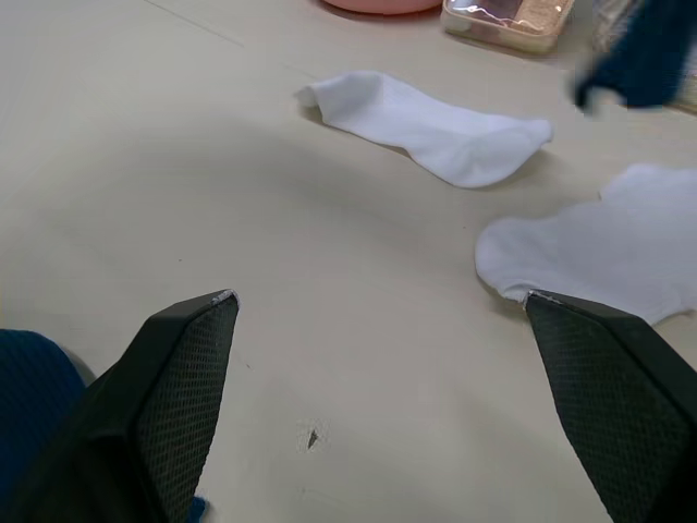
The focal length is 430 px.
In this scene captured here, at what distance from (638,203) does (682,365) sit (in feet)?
0.798

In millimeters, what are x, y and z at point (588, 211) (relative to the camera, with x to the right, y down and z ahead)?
(150, -31, 262)

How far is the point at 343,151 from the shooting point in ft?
0.998

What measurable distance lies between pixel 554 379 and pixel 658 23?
0.393 ft

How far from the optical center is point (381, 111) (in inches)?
13.16

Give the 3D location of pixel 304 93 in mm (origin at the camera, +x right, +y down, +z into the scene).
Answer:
(-33, -128, 323)

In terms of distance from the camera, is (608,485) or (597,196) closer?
(608,485)

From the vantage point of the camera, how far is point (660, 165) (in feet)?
1.009

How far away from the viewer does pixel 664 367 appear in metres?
0.063

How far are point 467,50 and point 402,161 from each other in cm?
20.5

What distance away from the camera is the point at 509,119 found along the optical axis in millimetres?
317

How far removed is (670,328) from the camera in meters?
0.198

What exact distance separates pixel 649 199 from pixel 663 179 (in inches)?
1.14

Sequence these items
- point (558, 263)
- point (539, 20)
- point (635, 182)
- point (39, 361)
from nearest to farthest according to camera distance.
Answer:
point (39, 361) < point (558, 263) < point (635, 182) < point (539, 20)

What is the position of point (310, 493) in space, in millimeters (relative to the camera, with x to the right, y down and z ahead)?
(-13, 83, 152)

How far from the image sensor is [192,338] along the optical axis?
0.244ft

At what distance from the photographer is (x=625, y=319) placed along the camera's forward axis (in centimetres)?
7.4

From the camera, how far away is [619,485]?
0.067m

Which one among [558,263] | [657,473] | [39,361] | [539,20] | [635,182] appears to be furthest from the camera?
[539,20]

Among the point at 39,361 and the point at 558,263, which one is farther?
the point at 558,263

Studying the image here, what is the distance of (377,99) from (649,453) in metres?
0.321

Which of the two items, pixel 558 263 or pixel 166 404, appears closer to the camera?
pixel 166 404

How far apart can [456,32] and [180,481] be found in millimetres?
482
